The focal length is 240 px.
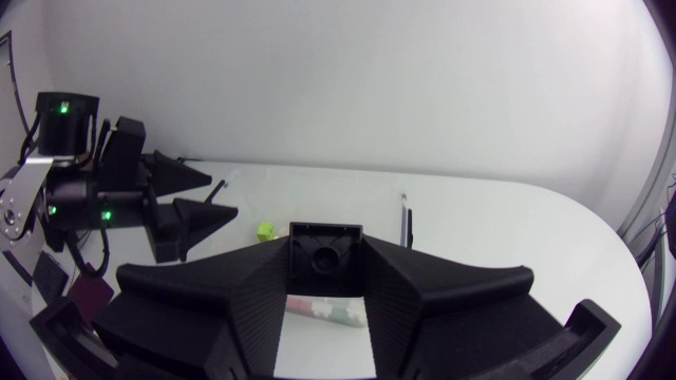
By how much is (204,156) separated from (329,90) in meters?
0.550

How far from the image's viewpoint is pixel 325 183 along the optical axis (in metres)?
0.585

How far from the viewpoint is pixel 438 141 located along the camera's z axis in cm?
54.2

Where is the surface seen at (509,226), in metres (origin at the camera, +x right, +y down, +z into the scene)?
(0.399, 0.107, 0.411)

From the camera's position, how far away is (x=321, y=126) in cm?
60.7

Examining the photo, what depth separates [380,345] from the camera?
0.216 ft

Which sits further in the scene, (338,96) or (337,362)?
(338,96)

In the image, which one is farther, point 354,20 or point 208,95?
point 208,95

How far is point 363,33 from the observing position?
1.424 ft

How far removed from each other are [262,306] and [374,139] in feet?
1.848

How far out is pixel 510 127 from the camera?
452 millimetres

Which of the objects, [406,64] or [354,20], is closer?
[354,20]

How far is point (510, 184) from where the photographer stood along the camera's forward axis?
0.513 meters

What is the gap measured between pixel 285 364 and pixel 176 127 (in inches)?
32.95

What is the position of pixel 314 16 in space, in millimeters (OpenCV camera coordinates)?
(-31, -348, 433)

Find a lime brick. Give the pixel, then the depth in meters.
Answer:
(265, 228), 0.423 meters

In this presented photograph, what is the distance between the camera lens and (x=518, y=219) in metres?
0.421

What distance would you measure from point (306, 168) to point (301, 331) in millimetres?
446
